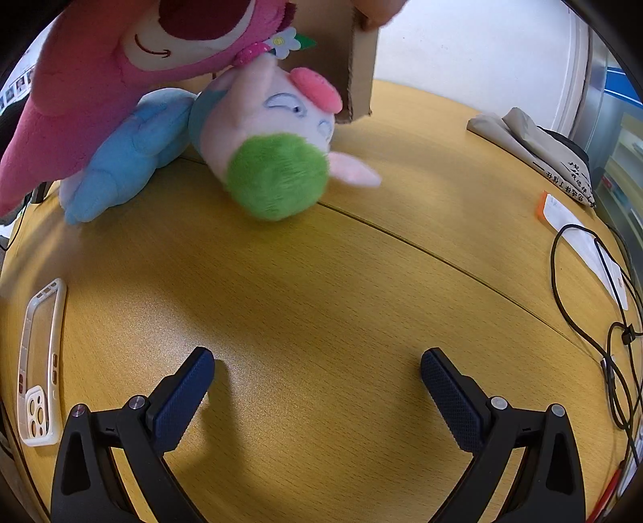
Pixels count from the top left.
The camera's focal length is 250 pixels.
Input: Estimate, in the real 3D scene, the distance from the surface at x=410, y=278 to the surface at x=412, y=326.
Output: 3.1 cm
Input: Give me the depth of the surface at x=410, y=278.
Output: Somewhere near 13.4 cm.
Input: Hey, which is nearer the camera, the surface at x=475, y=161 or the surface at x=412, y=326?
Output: The surface at x=412, y=326.
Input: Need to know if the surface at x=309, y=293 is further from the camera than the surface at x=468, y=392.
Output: Yes.
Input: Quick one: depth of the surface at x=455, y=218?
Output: I'd estimate 16.8 cm.
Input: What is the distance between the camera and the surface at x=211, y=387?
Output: Depth: 9.9 cm.
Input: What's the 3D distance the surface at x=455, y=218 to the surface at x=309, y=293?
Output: Approximately 13.0 cm.
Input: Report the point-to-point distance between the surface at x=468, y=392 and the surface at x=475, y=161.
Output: Around 29.5 cm.
